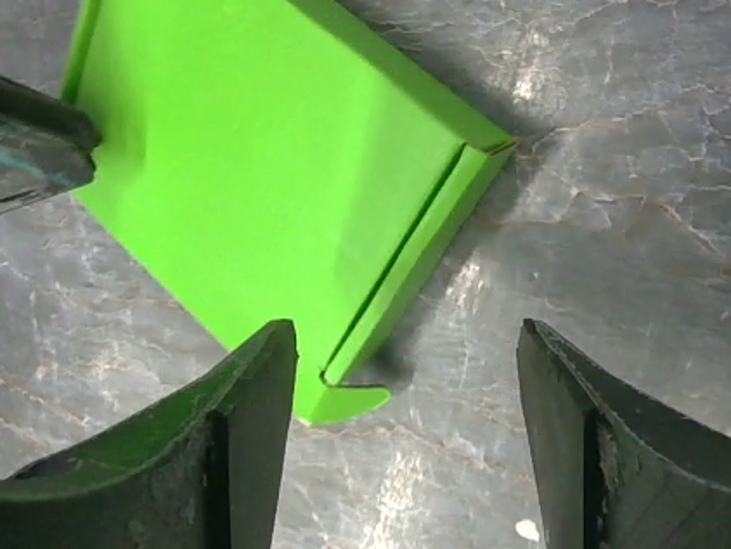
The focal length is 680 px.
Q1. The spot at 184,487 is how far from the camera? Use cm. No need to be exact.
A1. Estimated at 8 cm.

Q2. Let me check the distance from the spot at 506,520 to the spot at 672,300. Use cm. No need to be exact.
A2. Just about 9 cm.

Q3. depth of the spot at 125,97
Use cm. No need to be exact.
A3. 20 cm.

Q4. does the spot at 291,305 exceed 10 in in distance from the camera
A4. no

